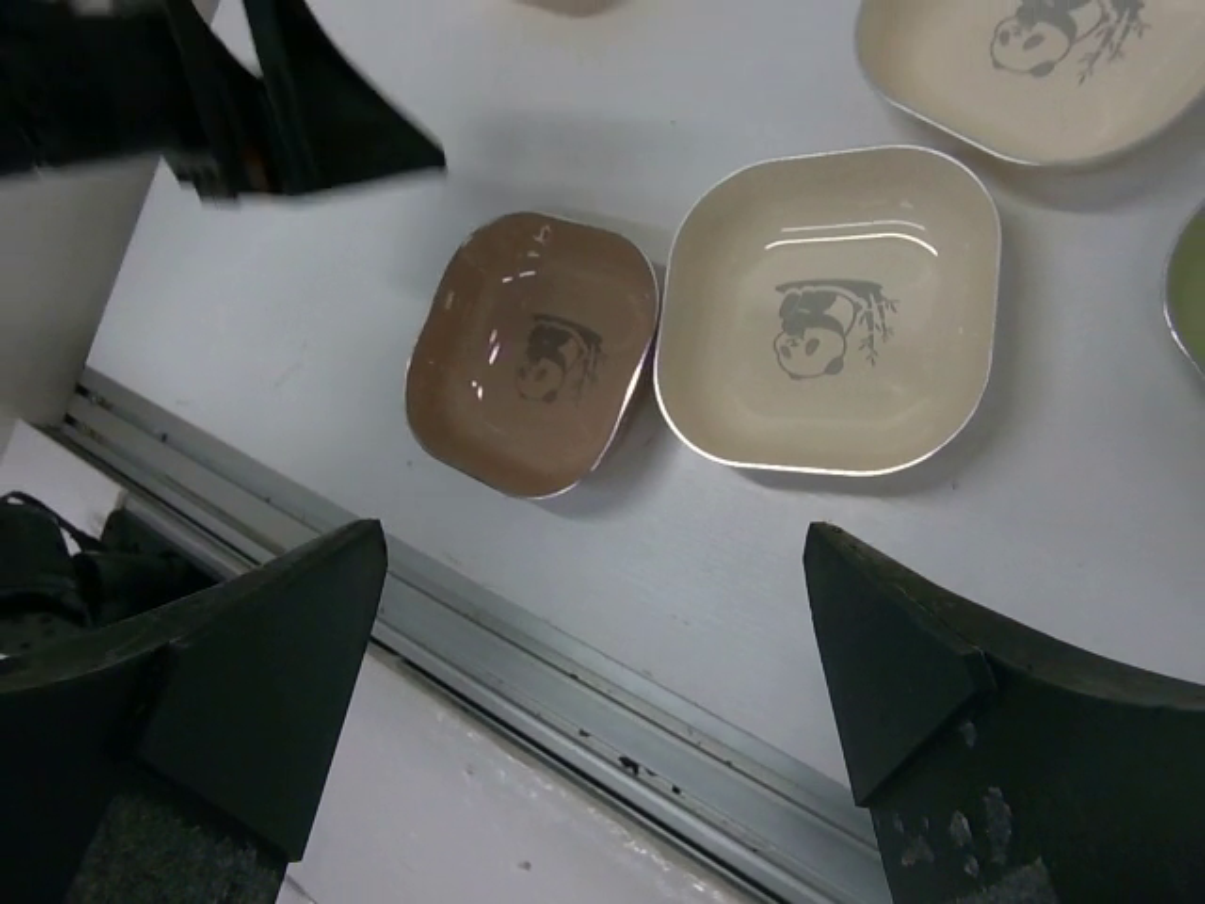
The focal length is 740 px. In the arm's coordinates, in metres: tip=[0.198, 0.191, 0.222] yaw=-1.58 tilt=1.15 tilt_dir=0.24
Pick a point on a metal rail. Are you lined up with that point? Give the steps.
Metal rail: at (565, 697)
Spot straight below the gripper: (833, 578)
Offset right in the picture ≈ -0.141 m
Offset up in the picture ≈ -0.059 m
Picture right, in the arm's axes = (cos(yaw), sin(yaw)) = (cos(-1.58), sin(-1.58)) = (-0.009, -1.000)
Picture up, in the arm's axes = (-sin(yaw), cos(yaw)) = (1.000, -0.009)
Move = offset right * picture right + offset up * picture up = -0.141 * (-0.009, -1.000) + (-0.059) * (1.000, -0.009) = (-0.058, 0.142) m
Goal = tip + move = (0.198, 0.191) + (-0.058, 0.142) = (0.140, 0.333) m
Length of the move = sqrt((-0.058)^2 + 0.142^2) = 0.153 m
Lined up (within 0.02 m)? 0.153 >= 0.02, so no
